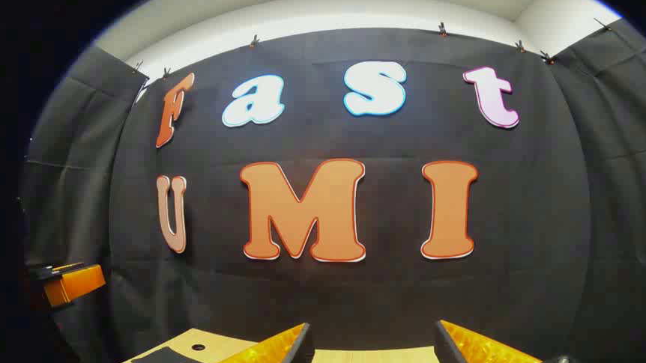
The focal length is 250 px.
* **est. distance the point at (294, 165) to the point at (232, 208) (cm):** 23.2
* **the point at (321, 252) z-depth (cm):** 62.5
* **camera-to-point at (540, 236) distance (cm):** 52.9
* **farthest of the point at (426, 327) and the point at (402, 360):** point at (426, 327)
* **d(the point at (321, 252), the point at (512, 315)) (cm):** 72.0
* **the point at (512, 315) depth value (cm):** 50.2
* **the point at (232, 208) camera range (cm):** 67.9
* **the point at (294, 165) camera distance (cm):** 67.2
